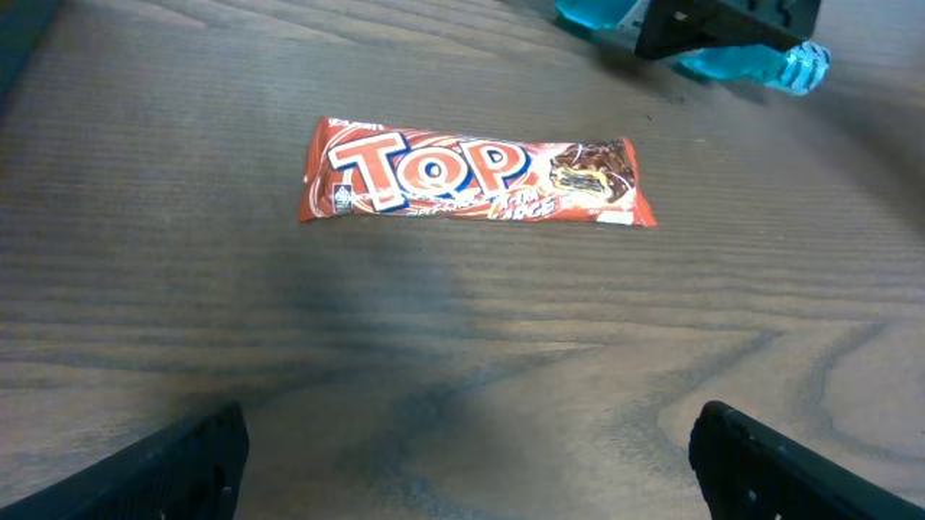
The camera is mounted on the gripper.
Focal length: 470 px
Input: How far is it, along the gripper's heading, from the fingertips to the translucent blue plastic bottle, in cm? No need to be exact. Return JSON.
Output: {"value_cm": 23}
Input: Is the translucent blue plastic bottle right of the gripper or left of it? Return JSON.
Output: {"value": "right"}
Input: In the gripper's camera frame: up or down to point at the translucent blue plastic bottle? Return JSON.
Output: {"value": "up"}
